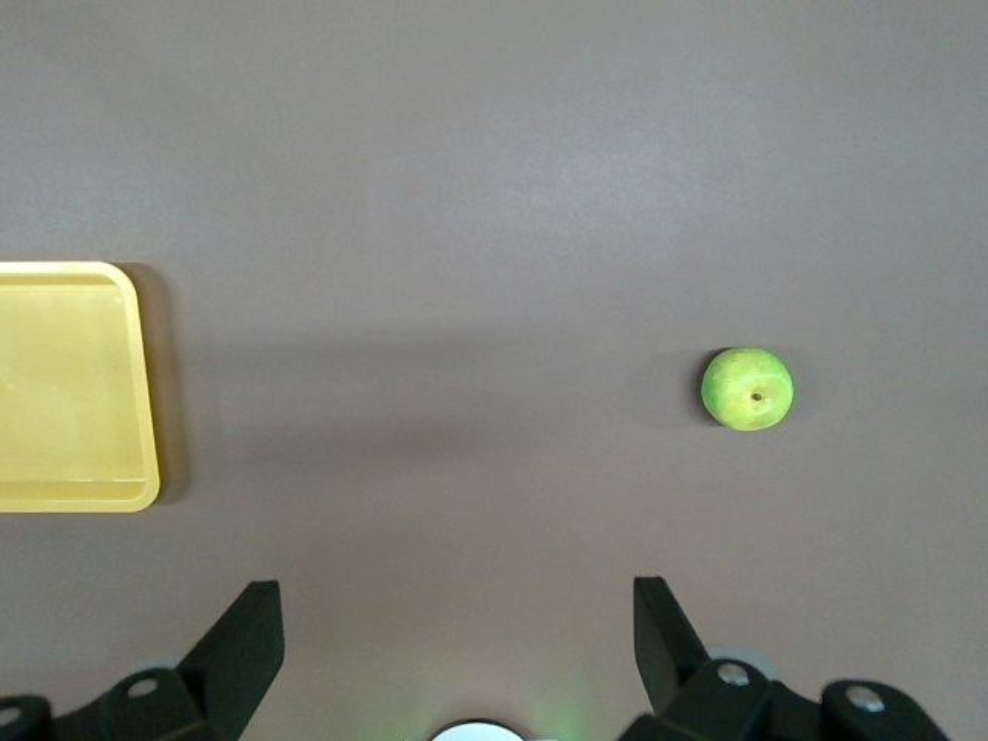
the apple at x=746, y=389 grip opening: 81 mm.
